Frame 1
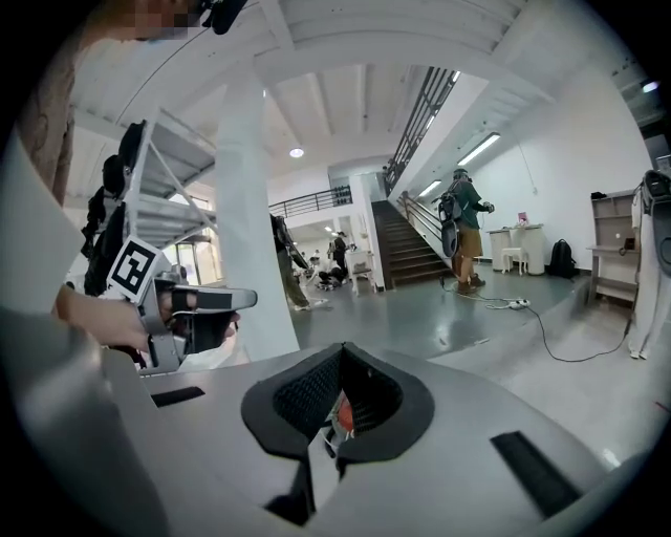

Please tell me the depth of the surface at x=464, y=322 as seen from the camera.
Approximately 3.7 feet
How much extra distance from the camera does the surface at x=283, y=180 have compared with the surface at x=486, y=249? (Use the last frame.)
Approximately 11.4 feet
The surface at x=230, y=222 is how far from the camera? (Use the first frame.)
Approximately 2.3 feet
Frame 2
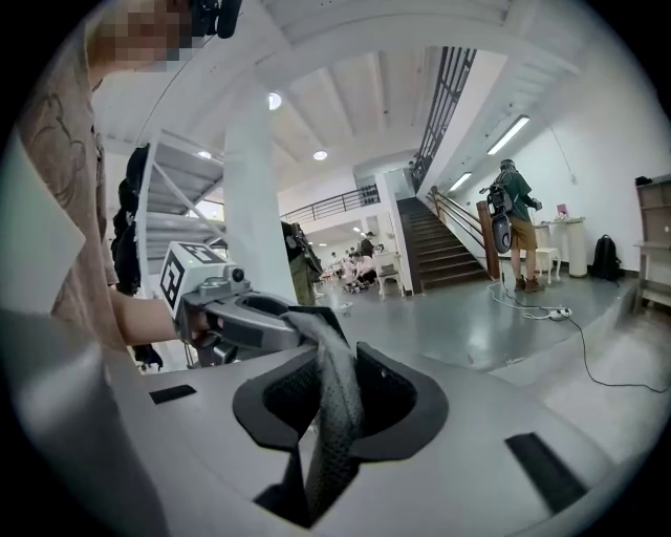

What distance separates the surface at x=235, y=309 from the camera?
Approximately 0.4 feet
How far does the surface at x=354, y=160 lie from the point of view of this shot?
Approximately 19.8 feet
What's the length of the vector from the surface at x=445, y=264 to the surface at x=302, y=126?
Approximately 20.8 feet
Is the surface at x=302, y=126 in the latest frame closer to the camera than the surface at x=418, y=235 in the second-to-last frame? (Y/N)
N
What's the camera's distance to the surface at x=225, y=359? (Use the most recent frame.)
Approximately 0.4 feet
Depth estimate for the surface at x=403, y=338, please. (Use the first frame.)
Approximately 3.9 feet
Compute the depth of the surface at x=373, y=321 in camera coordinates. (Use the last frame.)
Approximately 5.8 feet
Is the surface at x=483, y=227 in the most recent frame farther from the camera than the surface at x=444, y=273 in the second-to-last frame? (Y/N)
N
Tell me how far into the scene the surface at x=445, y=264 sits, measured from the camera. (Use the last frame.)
Approximately 8.6 feet
